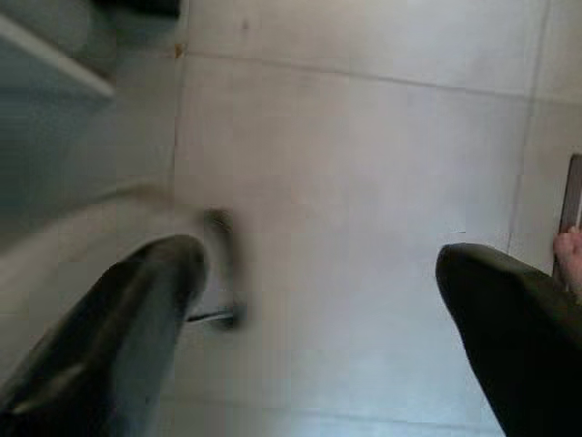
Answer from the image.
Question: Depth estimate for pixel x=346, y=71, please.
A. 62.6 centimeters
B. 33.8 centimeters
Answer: A. 62.6 centimeters

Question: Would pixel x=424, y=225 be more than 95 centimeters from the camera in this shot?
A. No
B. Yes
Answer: A. No

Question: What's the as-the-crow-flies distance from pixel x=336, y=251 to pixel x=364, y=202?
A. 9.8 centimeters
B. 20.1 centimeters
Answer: A. 9.8 centimeters

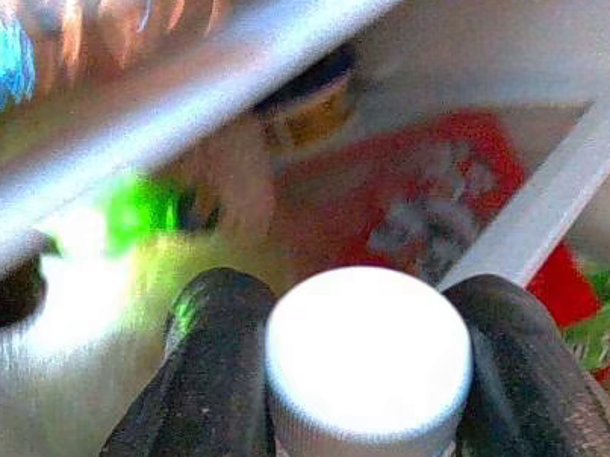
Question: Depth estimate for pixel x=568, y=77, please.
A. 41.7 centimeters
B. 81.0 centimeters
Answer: A. 41.7 centimeters

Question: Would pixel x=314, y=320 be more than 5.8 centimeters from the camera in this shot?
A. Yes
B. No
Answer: A. Yes

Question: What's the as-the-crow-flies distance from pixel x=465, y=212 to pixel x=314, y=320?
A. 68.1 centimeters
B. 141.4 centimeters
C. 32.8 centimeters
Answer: C. 32.8 centimeters

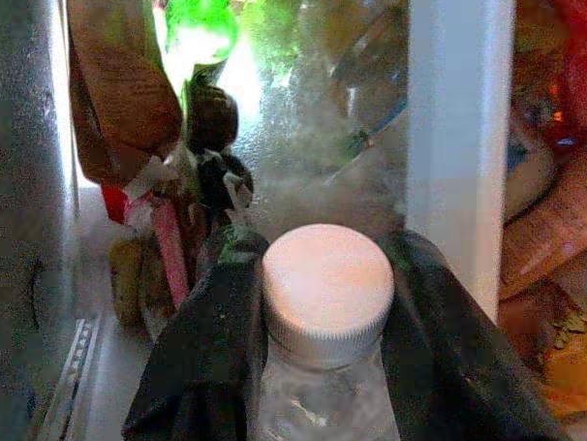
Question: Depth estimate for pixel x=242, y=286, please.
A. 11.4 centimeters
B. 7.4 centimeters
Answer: B. 7.4 centimeters

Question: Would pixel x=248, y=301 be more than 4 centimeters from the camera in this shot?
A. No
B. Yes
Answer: B. Yes

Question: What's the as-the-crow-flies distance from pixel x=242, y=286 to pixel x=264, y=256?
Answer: 1.4 centimeters

